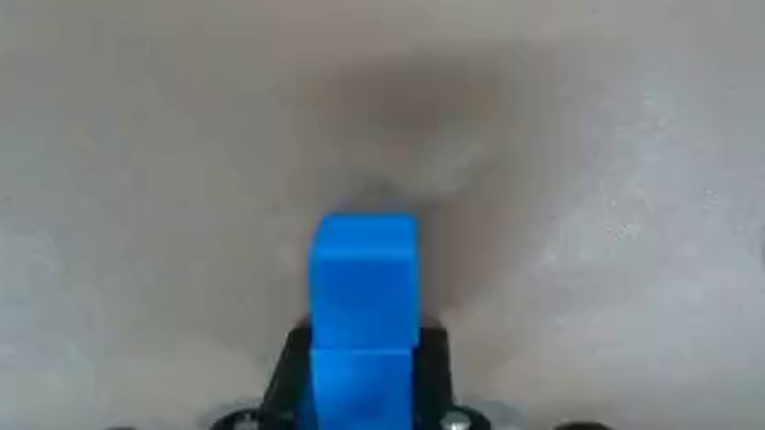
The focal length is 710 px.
The sideways and vertical offset from the gripper's axis to the small blue magnetic cube at (365, 262) is 0.0 centimetres to the left and 2.8 centimetres up.
